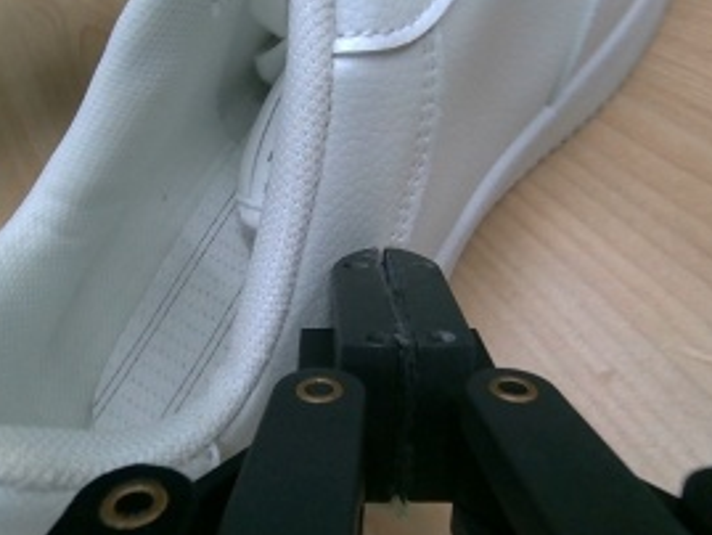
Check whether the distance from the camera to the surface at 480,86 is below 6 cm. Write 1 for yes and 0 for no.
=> 0
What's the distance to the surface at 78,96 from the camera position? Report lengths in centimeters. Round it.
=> Its depth is about 25 cm.
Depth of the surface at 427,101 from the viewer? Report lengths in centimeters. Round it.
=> The surface at 427,101 sits about 12 cm away.
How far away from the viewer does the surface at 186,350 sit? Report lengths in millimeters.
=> Approximately 177 mm.
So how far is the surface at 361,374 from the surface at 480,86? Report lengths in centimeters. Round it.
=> Roughly 9 cm.
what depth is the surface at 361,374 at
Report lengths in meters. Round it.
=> 0.08 m from the camera.
